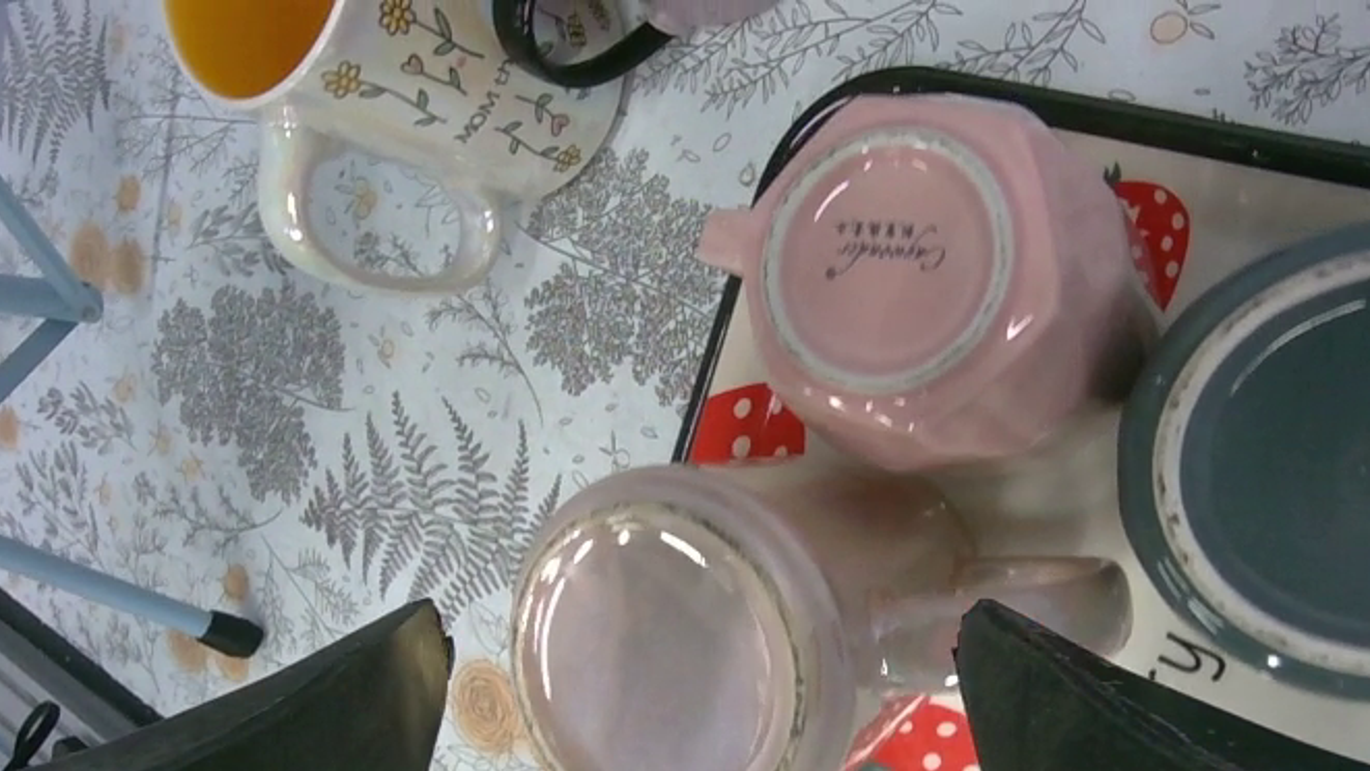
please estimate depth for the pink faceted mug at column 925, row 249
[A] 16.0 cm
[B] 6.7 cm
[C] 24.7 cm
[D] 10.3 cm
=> A
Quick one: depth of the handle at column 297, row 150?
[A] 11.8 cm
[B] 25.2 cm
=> B
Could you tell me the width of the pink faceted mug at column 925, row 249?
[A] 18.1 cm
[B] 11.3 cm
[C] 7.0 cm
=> C
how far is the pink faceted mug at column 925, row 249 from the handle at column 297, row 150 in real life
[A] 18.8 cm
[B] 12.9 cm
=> A
